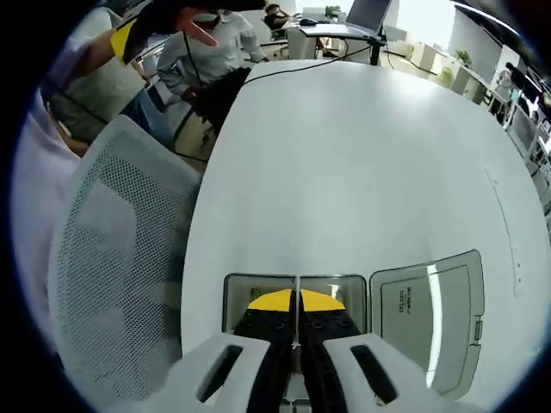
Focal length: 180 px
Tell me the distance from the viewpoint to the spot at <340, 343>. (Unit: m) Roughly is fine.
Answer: 0.05 meters
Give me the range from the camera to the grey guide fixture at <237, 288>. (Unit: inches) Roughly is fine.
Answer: 5 inches
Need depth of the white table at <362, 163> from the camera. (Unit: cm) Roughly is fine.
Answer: 23 centimeters
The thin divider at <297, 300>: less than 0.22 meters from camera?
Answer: yes
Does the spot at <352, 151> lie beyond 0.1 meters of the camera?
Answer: yes
